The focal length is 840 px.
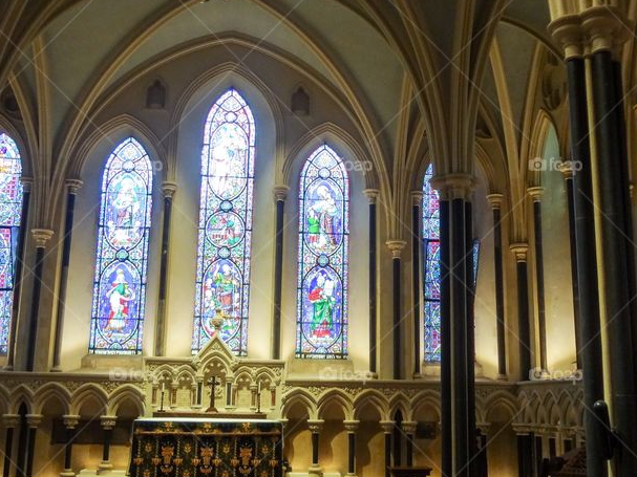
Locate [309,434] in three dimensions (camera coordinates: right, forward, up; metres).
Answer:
(-0.21, 18.64, -4.34)

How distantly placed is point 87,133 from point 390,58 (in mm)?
7308

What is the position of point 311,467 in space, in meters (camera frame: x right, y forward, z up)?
(-0.16, 18.27, -4.95)

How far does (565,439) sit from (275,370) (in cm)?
614

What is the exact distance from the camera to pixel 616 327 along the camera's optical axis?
781 cm

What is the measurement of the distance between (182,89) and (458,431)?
456 inches

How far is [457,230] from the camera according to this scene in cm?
1364

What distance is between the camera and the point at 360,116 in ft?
64.6

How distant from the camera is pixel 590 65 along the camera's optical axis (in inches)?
339

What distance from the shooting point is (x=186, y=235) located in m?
19.9

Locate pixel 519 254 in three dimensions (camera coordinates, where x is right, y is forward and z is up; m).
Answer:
(4.49, 18.72, -0.35)

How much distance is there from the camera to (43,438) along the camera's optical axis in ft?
59.8

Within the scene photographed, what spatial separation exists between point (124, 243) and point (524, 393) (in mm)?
9701

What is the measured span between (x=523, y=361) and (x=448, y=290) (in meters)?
6.25

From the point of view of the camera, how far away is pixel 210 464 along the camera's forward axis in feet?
47.1

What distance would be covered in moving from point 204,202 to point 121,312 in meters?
3.23

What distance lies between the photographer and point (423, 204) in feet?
66.8

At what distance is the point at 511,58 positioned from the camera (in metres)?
17.1
